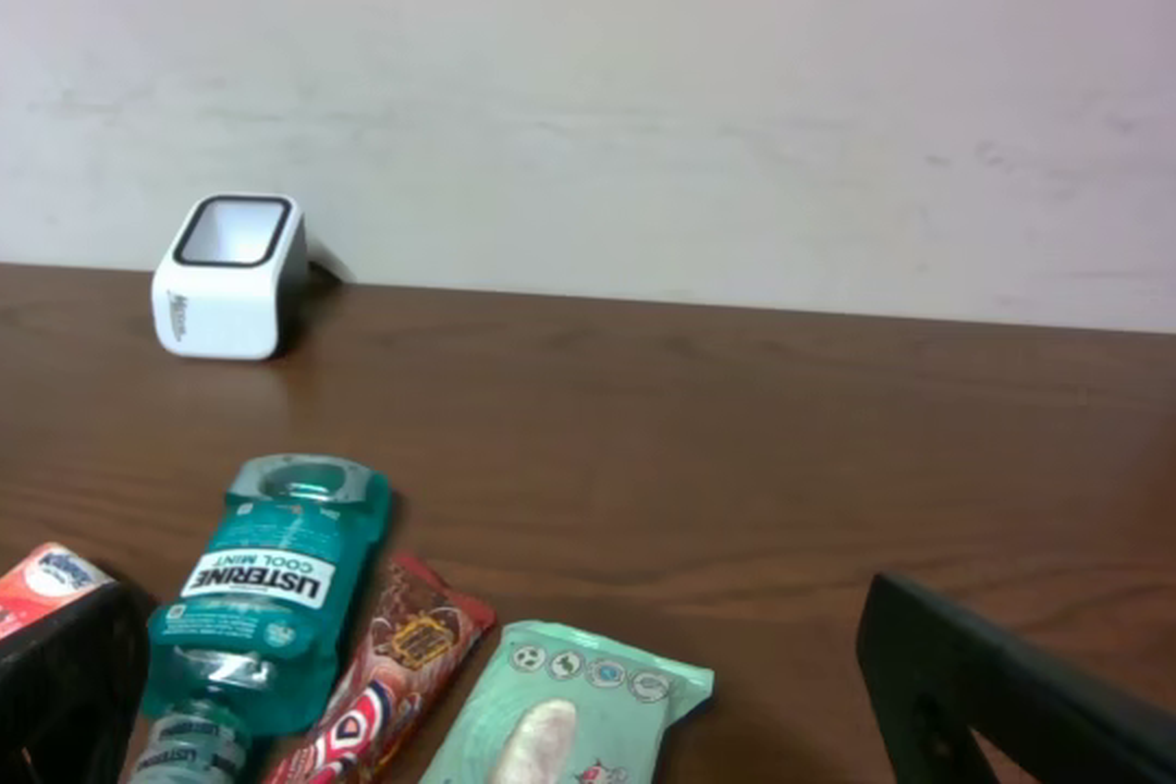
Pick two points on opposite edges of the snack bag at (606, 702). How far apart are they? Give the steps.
Real size ≈ 8.0 cm
Edge pixels: (467, 702), (700, 702)
Size in the image = 700 − 467 = 233 px
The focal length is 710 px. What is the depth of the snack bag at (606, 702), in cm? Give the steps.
Depth = focal length × real size ÷ size in the image = 710 × 8.0 ÷ 233 = 24.4 cm
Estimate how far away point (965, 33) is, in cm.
48.4
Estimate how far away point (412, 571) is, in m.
0.304
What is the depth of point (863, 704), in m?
0.273
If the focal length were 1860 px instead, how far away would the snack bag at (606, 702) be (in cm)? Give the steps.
Depth = focal length × real size ÷ size in the image = 1860 × 8.0 ÷ 233 = 63.9 cm
